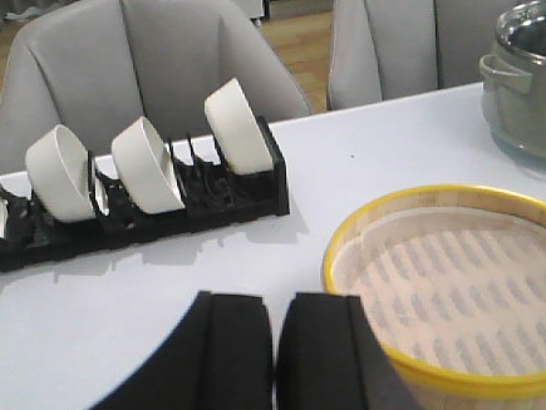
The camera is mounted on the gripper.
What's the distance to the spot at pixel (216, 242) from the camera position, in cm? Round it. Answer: The spot at pixel (216, 242) sits about 70 centimetres away.
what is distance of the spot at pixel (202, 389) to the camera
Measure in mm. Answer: About 86 millimetres from the camera.
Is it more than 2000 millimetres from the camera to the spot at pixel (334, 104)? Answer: No
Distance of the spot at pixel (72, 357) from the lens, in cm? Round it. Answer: Roughly 58 centimetres from the viewpoint.
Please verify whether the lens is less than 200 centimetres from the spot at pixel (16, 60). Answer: Yes
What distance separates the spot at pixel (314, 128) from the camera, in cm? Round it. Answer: It's roughly 90 centimetres from the lens.
